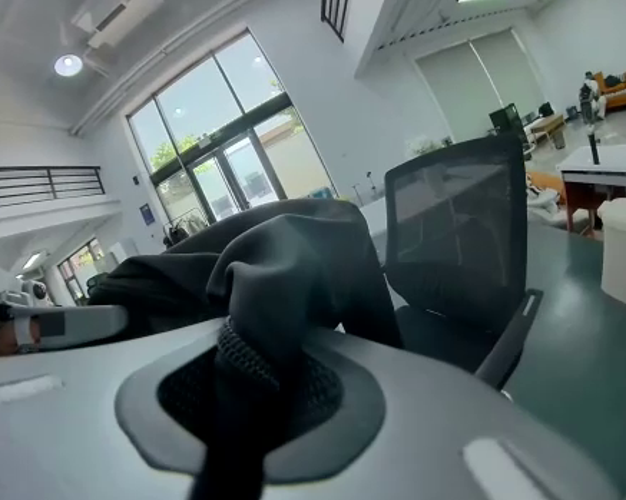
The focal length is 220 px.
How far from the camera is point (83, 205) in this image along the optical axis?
2772 mm

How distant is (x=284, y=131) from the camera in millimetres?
3548

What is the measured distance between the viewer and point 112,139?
3139 mm

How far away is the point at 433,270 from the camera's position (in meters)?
0.651

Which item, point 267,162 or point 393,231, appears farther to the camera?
point 267,162

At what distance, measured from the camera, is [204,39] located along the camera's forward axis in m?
2.558

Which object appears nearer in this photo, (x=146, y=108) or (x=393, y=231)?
(x=393, y=231)

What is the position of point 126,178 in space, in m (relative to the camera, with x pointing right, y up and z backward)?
(-4.018, 1.473, -3.446)

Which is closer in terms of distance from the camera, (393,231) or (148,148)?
(393,231)

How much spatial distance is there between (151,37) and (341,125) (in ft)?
13.434

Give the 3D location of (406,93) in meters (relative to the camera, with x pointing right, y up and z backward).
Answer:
(1.726, 2.536, -3.128)

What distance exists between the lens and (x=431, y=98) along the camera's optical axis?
3.141 meters

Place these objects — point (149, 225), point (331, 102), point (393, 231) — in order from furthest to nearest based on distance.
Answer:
point (149, 225) → point (331, 102) → point (393, 231)

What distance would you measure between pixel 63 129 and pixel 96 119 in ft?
2.817

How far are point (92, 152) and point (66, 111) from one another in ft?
3.978

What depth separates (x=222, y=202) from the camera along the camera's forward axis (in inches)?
155.21

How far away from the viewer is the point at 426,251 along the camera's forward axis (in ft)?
2.199

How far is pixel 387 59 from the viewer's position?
2.935 metres

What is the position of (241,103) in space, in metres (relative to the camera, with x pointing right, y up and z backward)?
(-1.243, 2.736, -3.336)

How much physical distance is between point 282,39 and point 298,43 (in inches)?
12.38

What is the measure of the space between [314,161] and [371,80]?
1726mm

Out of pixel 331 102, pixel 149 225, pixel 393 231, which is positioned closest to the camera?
pixel 393 231

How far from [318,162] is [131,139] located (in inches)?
163.33
